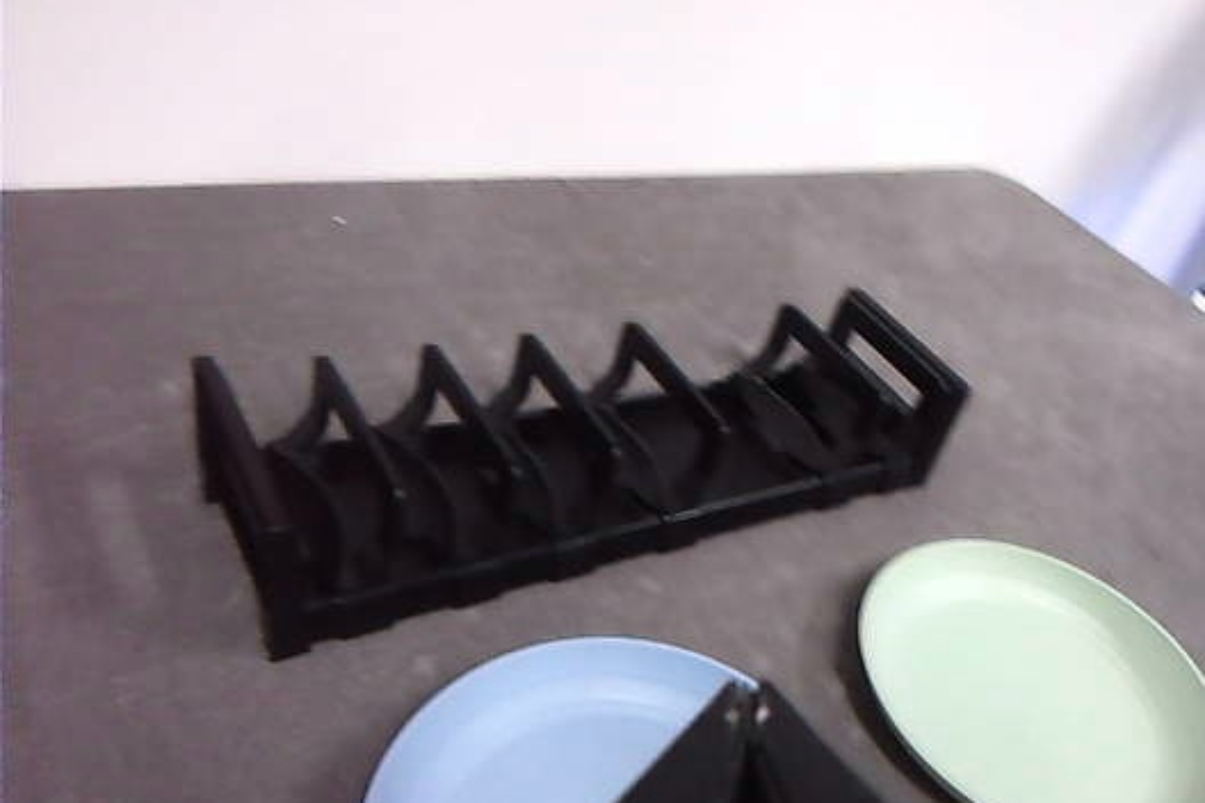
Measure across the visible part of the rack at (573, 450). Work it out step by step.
True span: about 40.3 cm
Edges: (223, 509), (945, 435)
Apparent span = sqrt((945 - 223)^2 + (509 - 435)^2) = 726 px
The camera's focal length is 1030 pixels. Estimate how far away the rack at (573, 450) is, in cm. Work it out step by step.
Distance = focal length * true span / apparent span = 1030 * 40.3 / 726 = 57.2 cm
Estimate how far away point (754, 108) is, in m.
0.938
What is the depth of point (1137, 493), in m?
0.736
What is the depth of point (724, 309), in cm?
77.6
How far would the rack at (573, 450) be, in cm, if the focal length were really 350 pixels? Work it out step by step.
Distance = focal length * true span / apparent span = 350 * 40.3 / 726 = 19.4 cm
